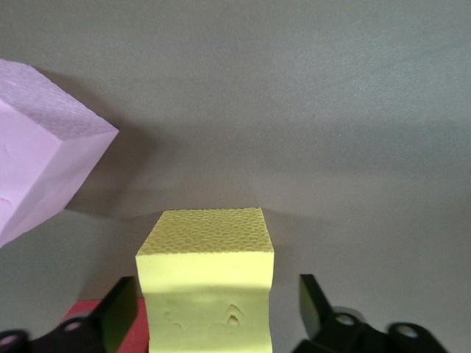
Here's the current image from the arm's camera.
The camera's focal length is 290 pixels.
Prompt: How far off is the yellow block @ x=206, y=287 from whoever took this picture? No need to be exact.
Response: Roughly 13 centimetres.

